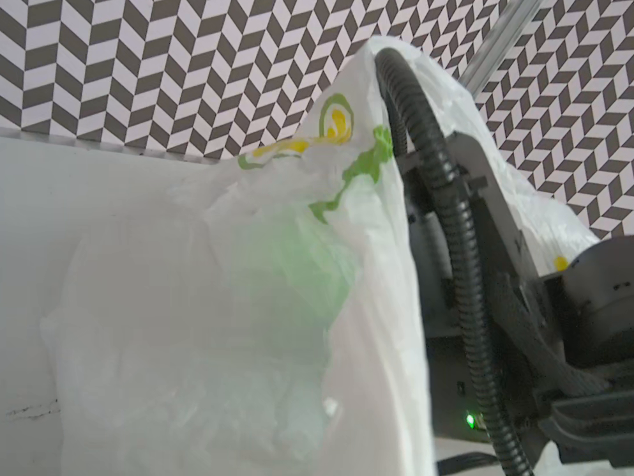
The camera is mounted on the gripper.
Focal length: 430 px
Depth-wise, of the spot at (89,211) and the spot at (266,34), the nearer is the spot at (89,211).
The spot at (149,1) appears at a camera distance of 0.45 m.
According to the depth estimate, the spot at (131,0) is 0.44 m from the camera.
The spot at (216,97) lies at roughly 0.55 m from the camera.
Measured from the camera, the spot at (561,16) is 0.64 m away.
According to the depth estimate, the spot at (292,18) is 0.53 m from the camera.
